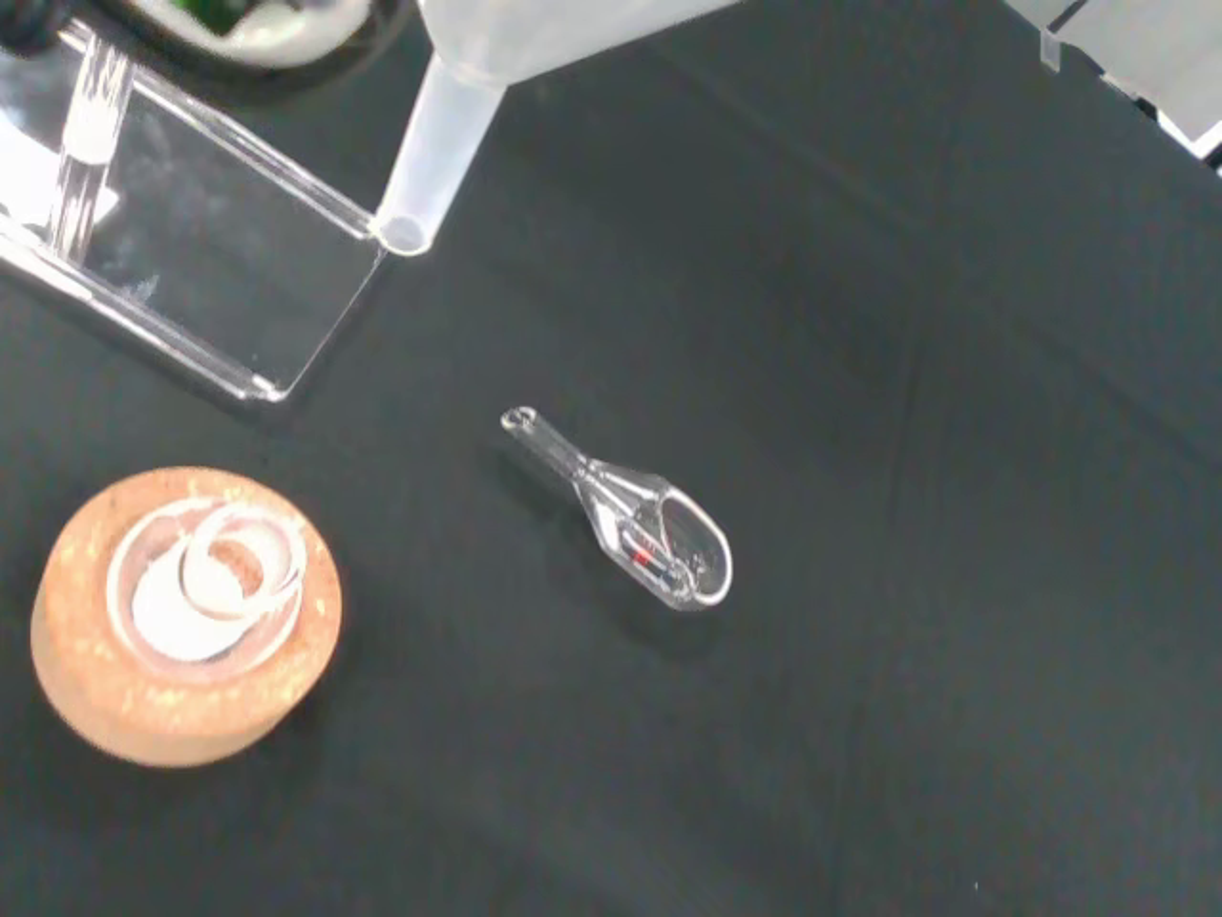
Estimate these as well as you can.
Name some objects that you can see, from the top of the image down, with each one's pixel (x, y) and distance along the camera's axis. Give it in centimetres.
- clear plastic tray: [146, 205], 40.8 cm
- round wooden holder: [136, 713], 29.8 cm

